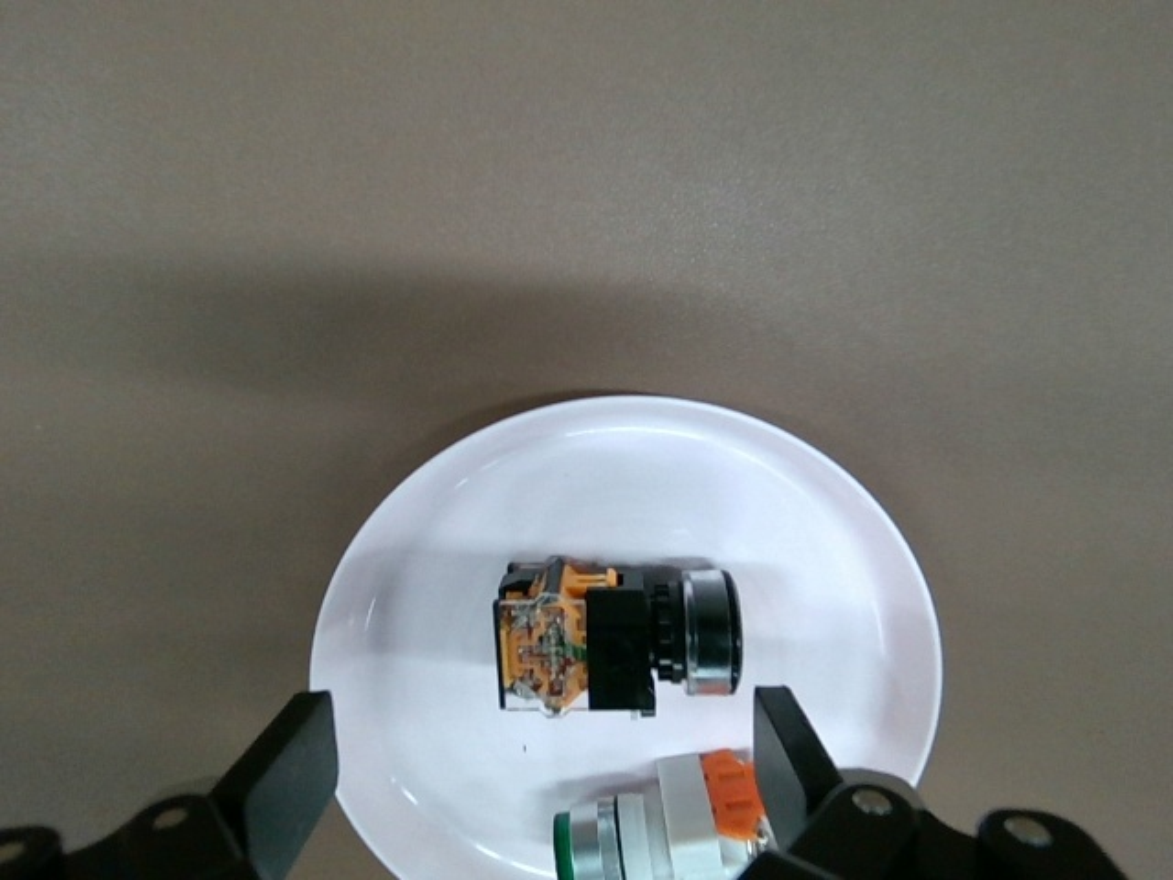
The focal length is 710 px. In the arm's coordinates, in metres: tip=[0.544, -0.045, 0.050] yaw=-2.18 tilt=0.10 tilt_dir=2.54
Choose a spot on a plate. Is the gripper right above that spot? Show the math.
Plate: at (453, 783)
Where the gripper would land: (549, 640)
Offset right in the image ~ -0.034 m
Offset up in the image ~ -0.063 m
Image right, in the arm's axes = (cos(yaw), sin(yaw)) = (cos(-2.18), sin(-2.18)) = (-0.572, -0.820)
Image up, in the arm's axes = (-sin(yaw), cos(yaw)) = (0.820, -0.572)
Move = offset right * image right + offset up * image up = -0.034 * (-0.572, -0.820) + (-0.063) * (0.820, -0.572) = (-0.032, 0.064) m
Target = tip + move = (0.544, -0.045) + (-0.032, 0.064) = (0.512, 0.019) m
Length of the move = sqrt((-0.032)**2 + 0.064**2) = 0.072 m
Lined up (within 0.02 m)? 0.072 >= 0.02, so no
